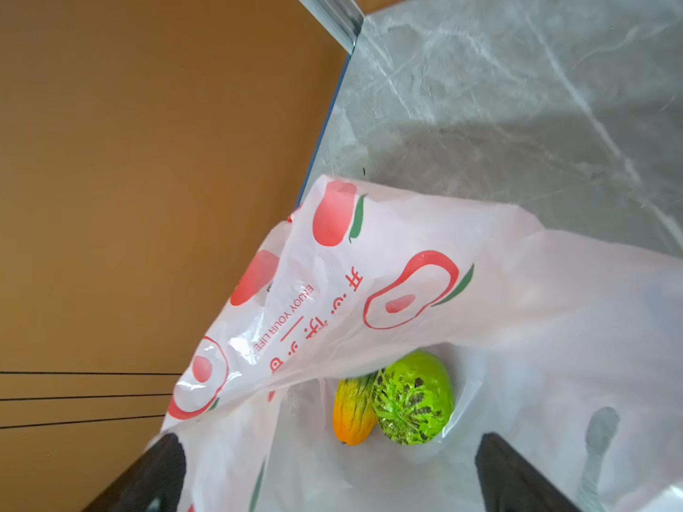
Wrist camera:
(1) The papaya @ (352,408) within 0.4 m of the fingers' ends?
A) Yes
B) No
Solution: A
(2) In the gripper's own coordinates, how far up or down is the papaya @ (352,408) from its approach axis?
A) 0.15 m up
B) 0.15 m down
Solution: B
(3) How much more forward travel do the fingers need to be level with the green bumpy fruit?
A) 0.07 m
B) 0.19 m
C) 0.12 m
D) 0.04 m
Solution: C
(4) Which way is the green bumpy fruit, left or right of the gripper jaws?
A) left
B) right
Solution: B
